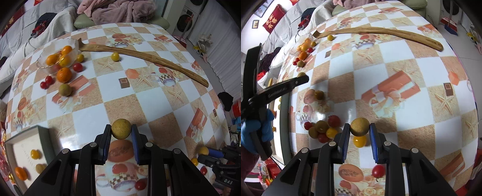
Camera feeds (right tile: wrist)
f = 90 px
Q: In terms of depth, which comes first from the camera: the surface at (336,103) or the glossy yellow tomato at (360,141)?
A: The glossy yellow tomato at (360,141)
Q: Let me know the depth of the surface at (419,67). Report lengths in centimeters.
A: 13.8 centimeters
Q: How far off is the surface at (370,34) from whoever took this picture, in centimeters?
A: 19.8 centimeters
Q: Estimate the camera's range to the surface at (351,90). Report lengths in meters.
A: 0.177 meters
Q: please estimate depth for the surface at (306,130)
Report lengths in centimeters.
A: 18.4 centimeters
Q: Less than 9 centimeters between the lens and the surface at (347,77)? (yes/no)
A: No
